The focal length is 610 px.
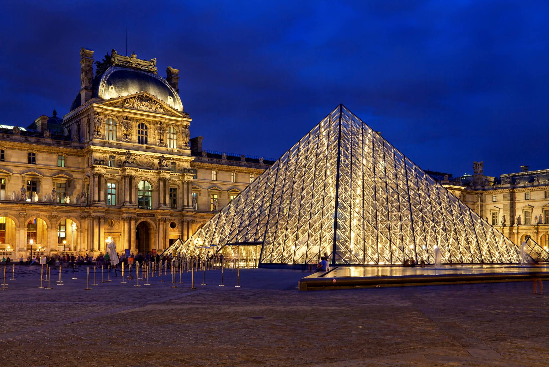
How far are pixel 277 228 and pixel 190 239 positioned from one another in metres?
9.23

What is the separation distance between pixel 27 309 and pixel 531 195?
73.4 meters

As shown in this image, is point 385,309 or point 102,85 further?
point 102,85

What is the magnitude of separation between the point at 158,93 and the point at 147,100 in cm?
232

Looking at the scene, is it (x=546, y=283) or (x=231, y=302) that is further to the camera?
(x=546, y=283)

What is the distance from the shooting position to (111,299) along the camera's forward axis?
15211mm

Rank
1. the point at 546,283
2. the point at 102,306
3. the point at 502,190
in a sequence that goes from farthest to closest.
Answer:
the point at 502,190 > the point at 546,283 > the point at 102,306

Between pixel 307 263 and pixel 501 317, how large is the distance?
1749 centimetres

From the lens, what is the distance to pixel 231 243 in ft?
110

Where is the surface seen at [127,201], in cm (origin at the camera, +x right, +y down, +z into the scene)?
(-1289, 161, 5297)

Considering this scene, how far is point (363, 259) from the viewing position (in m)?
28.4

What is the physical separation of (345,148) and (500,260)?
35.9 feet

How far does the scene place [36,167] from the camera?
169 feet

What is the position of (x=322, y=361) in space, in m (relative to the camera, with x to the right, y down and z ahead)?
(0.58, 2.16, 7.35)

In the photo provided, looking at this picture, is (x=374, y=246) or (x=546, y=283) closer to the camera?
(x=546, y=283)

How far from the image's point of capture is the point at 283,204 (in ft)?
109

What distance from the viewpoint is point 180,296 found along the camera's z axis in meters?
16.0

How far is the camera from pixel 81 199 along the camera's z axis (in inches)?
2046

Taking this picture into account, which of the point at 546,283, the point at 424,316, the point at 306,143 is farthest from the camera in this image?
the point at 306,143

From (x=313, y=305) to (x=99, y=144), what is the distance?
41991 mm

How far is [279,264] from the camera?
2955 cm

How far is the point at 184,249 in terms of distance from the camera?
3878cm

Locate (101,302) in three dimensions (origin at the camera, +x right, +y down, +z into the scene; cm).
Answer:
(-409, 282, 1434)
